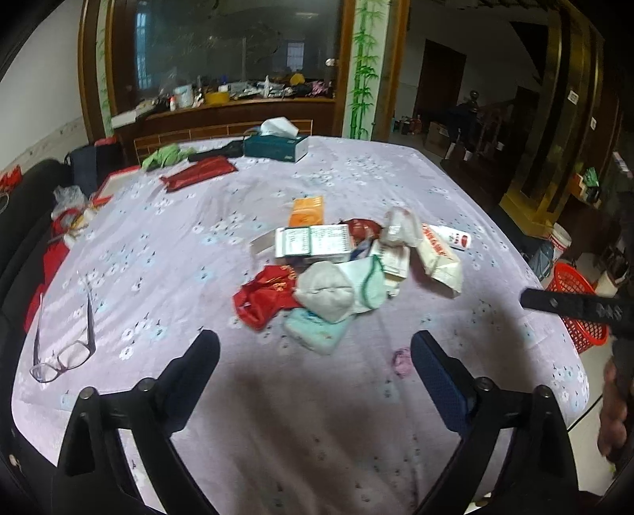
Input: Is the surface at [204, 402] or the surface at [290, 313] the nearer one?
Output: the surface at [204, 402]
Input: If I'm looking through this camera, how far away is the surface at [376, 111]? Roughly is fine.
Output: 111 cm
Input: What depth does the camera see the surface at [333, 96] at? Roughly is fine.
Output: 96 cm
Input: Is it the surface at [274, 382] or the surface at [327, 61] that's farther from the camera?
Output: the surface at [327, 61]
Input: The surface at [118, 311] — depth? Roughly is fine.
Output: 23 cm
Input: Estimate the real-world distance between the surface at [376, 111] and the surface at [118, 311]. Roughly is fine.
Output: 138 cm
